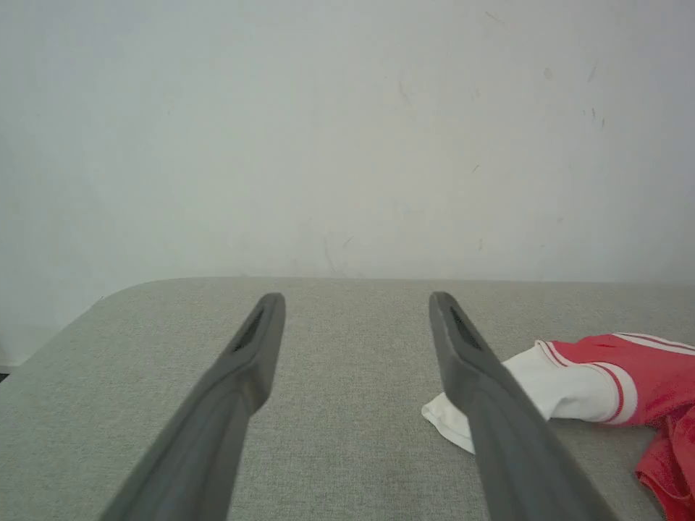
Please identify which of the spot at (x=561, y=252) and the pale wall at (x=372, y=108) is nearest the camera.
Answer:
pale wall at (x=372, y=108)
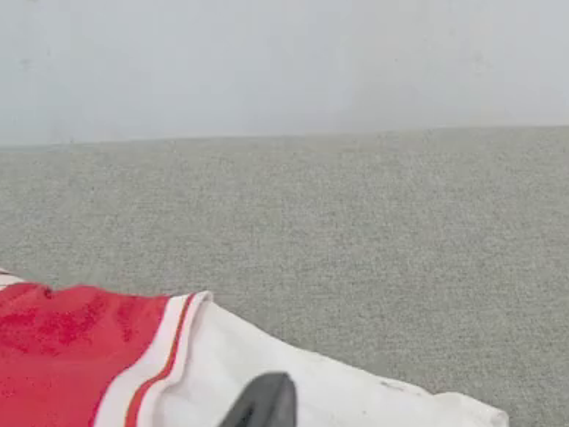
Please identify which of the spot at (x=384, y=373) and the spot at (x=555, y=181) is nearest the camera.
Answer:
spot at (x=384, y=373)
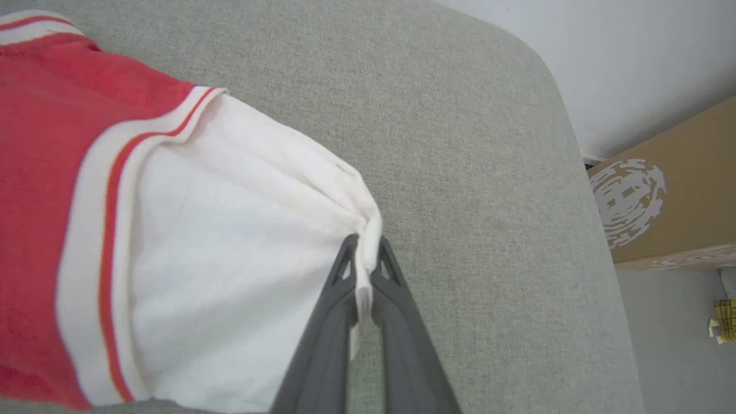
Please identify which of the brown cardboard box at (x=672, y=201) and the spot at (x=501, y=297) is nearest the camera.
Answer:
spot at (x=501, y=297)
